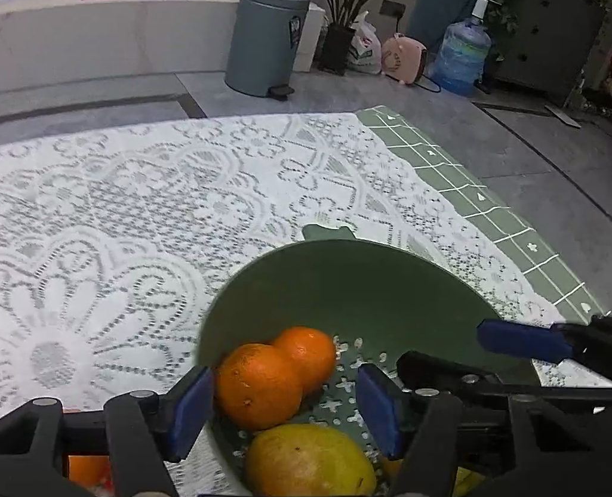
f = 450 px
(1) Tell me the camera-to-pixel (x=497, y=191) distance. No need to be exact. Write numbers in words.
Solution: Five feet.
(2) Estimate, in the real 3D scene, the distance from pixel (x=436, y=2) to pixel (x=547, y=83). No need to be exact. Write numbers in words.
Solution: Four feet.
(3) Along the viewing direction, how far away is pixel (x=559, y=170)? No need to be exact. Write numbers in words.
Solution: Seven feet.
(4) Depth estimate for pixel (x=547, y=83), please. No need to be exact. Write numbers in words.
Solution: Nine feet.
